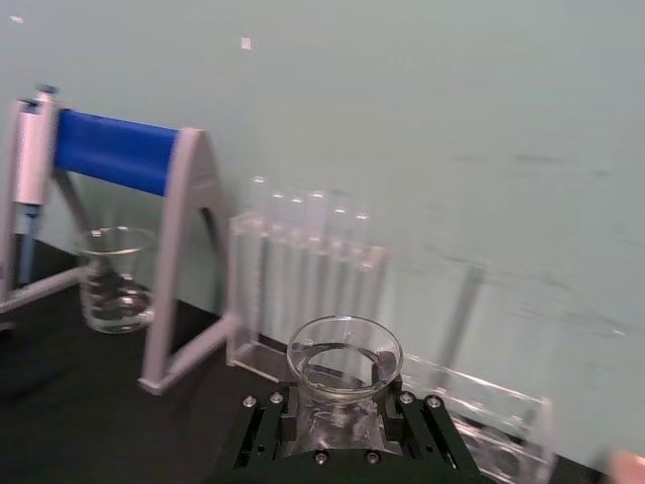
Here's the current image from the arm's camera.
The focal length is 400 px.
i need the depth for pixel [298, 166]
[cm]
around 44.1 cm

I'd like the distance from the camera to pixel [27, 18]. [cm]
around 57.6 cm

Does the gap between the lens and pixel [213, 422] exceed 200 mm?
yes

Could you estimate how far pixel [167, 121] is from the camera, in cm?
around 51.1 cm

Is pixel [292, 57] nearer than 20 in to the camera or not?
yes

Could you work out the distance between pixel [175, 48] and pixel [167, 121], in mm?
around 88 mm

